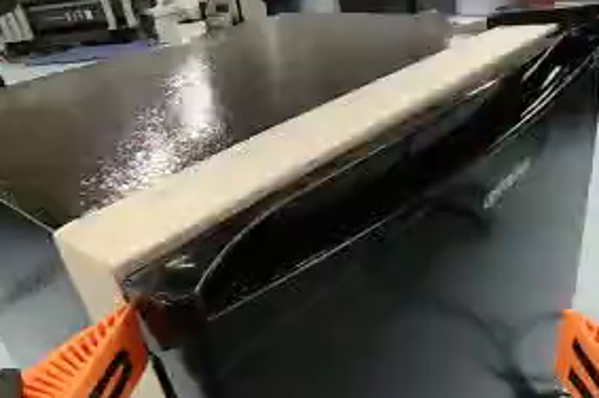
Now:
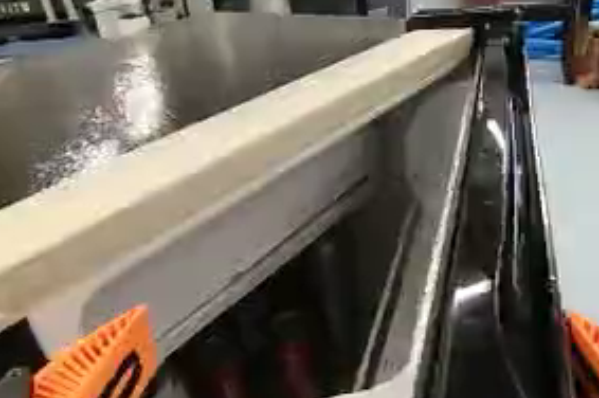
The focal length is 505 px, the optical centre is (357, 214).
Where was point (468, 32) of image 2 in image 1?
[552, 29]
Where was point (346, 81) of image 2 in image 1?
[434, 76]
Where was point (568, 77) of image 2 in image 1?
out of view
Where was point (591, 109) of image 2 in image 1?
out of view
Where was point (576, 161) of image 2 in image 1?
out of view
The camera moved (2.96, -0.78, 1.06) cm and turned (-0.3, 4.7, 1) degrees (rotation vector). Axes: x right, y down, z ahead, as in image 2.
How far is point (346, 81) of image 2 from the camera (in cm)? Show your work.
Match in image 1: (434, 76)
Lens distortion: small
Corrected for the turn = (434, 76) rotated by (0.3, -4.7, -1) degrees = (390, 73)
Parallax in x = 390 - 346 = 44 px
Pixels from centre = 390 - 357 = 33 px
Depth = (focal length * move right - pixels from centre * move ahead) / parallax = (505 * 2.96 - 33 * 1.06) / 44 = (1494.8 - 34.98) / 44 = 1459.82 / 44 = 33.2 cm
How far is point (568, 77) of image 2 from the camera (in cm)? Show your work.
Match in image 1: out of view, so can't triangulate
Estimated depth: about 290.7 cm
